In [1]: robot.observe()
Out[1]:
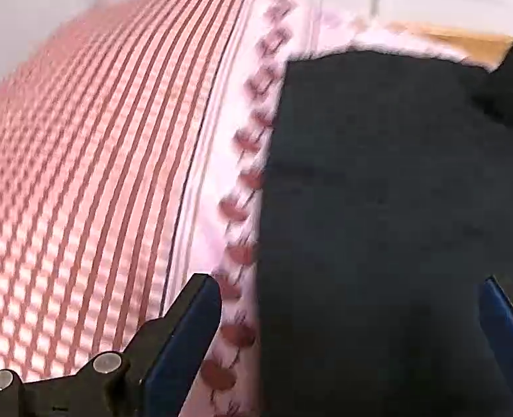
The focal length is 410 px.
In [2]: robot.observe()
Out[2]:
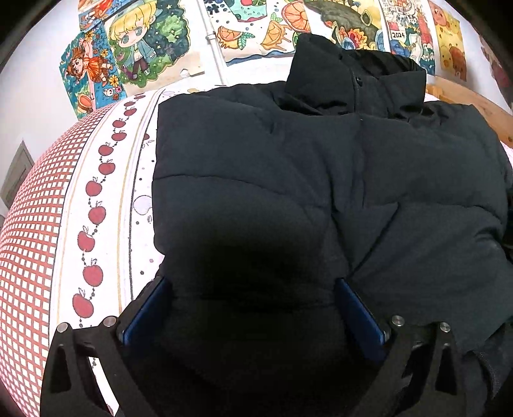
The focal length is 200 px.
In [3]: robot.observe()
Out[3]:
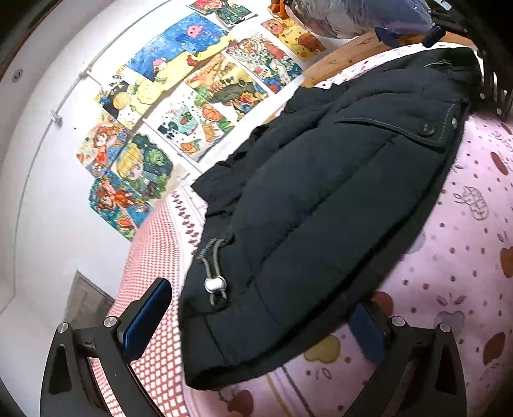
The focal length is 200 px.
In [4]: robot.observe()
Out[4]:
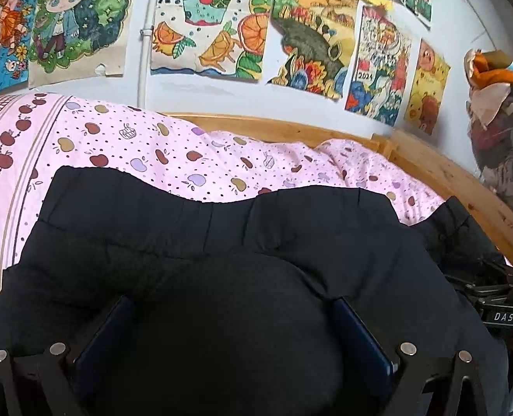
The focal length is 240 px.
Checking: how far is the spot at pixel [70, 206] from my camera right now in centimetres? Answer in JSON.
{"answer_cm": 10.9}
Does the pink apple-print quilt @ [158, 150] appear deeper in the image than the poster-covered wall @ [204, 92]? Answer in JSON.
{"answer": false}
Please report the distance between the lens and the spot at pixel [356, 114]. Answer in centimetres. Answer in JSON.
{"answer_cm": 67.2}
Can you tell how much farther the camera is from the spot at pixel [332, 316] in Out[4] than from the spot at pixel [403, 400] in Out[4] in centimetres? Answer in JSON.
{"answer_cm": 5.7}
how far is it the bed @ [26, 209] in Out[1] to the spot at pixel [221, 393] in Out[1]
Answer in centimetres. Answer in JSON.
{"answer_cm": 13.1}
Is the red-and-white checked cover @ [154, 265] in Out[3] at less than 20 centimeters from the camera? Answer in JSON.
{"answer": false}
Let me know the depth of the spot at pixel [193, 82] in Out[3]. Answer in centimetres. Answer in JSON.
{"answer_cm": 76.2}
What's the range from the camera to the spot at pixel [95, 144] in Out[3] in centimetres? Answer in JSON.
{"answer_cm": 72.1}
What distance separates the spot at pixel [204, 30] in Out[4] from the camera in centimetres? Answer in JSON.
{"answer_cm": 42.1}
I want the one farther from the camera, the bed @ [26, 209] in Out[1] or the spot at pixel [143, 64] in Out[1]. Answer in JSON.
{"answer": "spot at pixel [143, 64] in Out[1]"}
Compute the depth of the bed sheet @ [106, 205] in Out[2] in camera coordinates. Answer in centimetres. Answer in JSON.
{"answer_cm": 12.9}
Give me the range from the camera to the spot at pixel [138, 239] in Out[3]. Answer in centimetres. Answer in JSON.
{"answer_cm": 49.1}
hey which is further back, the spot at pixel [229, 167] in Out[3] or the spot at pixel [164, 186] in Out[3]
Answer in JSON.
{"answer": "spot at pixel [164, 186] in Out[3]"}
